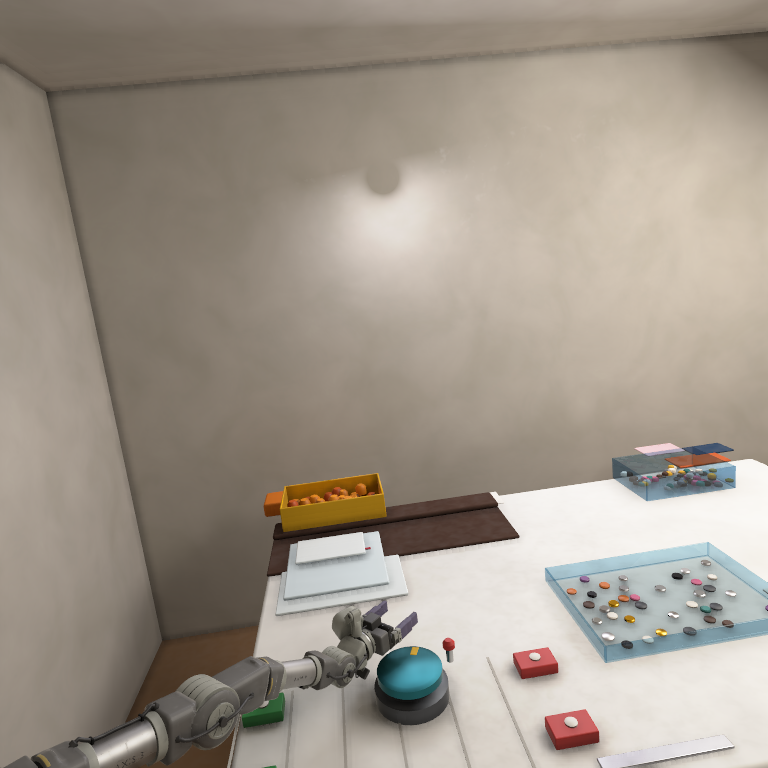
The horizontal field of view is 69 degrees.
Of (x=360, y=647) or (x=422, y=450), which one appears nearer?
(x=360, y=647)

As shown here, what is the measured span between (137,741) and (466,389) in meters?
2.09

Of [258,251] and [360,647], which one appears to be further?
[258,251]

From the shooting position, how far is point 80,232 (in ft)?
7.94

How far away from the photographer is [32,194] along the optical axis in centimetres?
209.1

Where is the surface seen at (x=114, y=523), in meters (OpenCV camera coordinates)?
(-1.172, 0.607, 2.430)

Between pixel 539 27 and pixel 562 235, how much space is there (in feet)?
2.81

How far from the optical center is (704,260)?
272.8 cm

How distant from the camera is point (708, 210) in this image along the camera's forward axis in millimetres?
2684

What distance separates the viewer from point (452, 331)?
2.67 m

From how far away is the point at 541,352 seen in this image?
272.9cm

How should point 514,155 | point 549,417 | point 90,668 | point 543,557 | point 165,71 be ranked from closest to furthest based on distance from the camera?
1. point 543,557
2. point 90,668
3. point 165,71
4. point 514,155
5. point 549,417

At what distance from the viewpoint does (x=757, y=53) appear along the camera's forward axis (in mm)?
2573

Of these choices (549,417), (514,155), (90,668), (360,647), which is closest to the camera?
(360,647)

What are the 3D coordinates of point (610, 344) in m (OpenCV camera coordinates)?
(1.118, -0.195, 2.758)

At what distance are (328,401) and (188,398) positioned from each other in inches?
25.50

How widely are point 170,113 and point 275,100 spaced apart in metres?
0.45

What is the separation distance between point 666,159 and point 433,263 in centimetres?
120.0

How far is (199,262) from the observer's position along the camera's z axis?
8.176ft

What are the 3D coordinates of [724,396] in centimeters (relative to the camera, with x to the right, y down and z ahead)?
(175.0, 6.4, 287.2)

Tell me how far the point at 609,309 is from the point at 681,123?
90.2 cm

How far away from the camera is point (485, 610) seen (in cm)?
157.0

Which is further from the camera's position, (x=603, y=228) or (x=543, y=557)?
(x=603, y=228)
